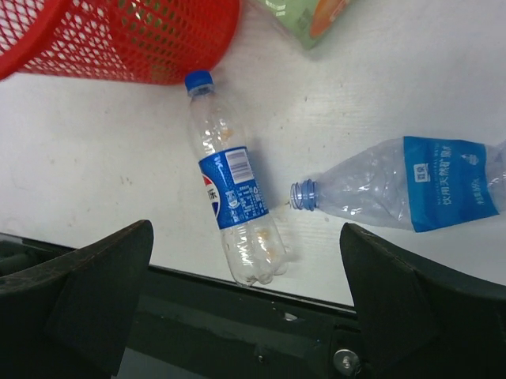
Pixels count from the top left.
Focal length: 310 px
Were the photo printed and hung upside down on a wall, which of the blue cap at (199, 78) or the blue-capped Pepsi bottle at (254, 248) would be seen nearer the floor?
1: the blue-capped Pepsi bottle
2: the blue cap

2

If pixels are streamed from the bottom row upward, does the blue-capped Pepsi bottle at (254, 248) arrive before the blue cap at (199, 78)?
1: no
2: yes

2

